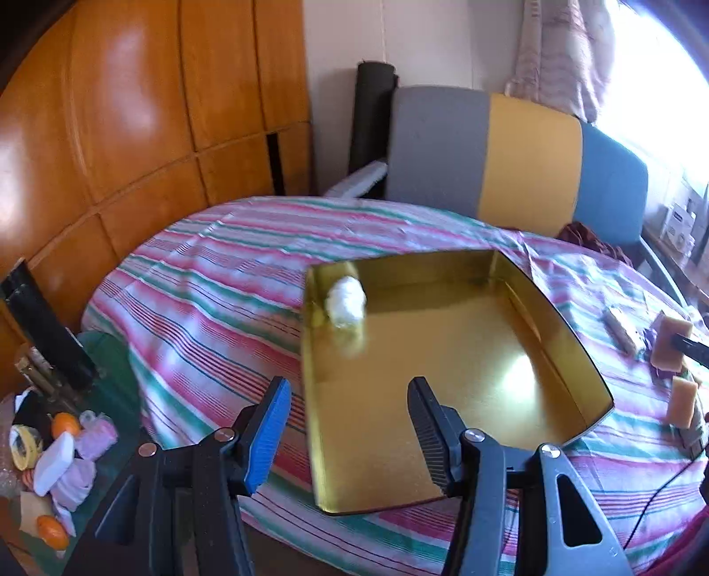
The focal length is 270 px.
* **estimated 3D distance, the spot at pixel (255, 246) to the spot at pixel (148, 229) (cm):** 45.3
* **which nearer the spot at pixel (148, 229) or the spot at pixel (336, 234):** spot at pixel (336, 234)
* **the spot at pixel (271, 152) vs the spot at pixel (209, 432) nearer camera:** spot at pixel (209, 432)
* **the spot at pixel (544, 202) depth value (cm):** 74.3
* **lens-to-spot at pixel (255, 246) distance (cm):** 48.2
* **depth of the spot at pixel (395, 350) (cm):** 29.0
